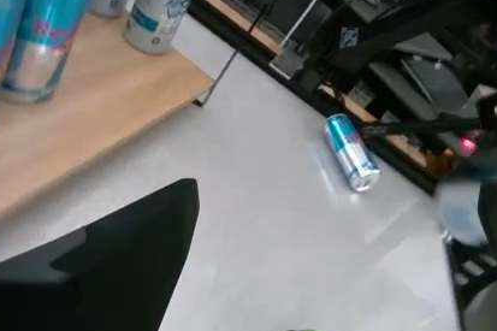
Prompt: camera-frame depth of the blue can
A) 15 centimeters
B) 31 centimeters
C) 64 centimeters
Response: C) 64 centimeters

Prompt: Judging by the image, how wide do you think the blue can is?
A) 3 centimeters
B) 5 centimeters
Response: B) 5 centimeters

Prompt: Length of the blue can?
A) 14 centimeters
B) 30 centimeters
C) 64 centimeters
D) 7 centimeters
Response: A) 14 centimeters

